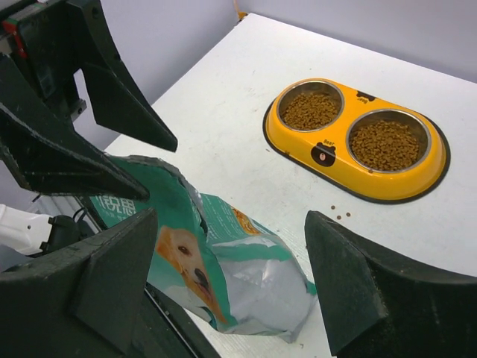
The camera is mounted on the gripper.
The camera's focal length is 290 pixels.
<question>Along the gripper's pointing direction, would the yellow double-bowl feeder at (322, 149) lie beyond a 0.6 metres advance?
[A] No [B] Yes</question>
<answer>[A]</answer>
<question>What's the range from the camera to the dog-food bag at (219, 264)?
[A] 0.428 metres [B] 0.238 metres</question>
<answer>[B]</answer>
